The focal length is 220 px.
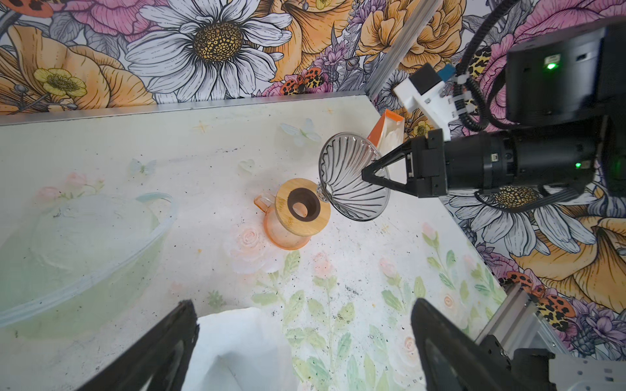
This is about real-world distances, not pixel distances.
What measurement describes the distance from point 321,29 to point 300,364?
67.2 centimetres

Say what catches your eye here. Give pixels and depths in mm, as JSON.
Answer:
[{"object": "white paper coffee filter", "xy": [237, 349], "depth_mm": 234}]

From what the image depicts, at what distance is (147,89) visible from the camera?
18.84 inches

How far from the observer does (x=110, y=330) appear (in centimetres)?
30.1

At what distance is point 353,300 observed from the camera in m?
0.43

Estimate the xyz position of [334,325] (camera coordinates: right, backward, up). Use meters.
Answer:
(0.052, -0.400, -0.234)

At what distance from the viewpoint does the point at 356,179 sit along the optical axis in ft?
1.05

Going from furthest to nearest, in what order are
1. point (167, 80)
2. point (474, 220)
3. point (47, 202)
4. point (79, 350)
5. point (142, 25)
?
1. point (474, 220)
2. point (167, 80)
3. point (142, 25)
4. point (47, 202)
5. point (79, 350)

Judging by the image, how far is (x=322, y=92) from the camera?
753 mm

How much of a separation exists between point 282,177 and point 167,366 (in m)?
0.44

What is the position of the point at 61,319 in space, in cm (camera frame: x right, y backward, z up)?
(-32.2, -29.0, -16.3)

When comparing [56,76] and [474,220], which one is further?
[474,220]

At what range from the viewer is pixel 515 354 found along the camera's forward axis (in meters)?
0.36

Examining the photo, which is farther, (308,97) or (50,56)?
(308,97)

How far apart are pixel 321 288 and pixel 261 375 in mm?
229

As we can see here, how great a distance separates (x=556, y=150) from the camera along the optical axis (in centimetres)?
19.5

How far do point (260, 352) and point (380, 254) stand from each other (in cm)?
36.2

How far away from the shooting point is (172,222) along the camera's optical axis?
391 mm
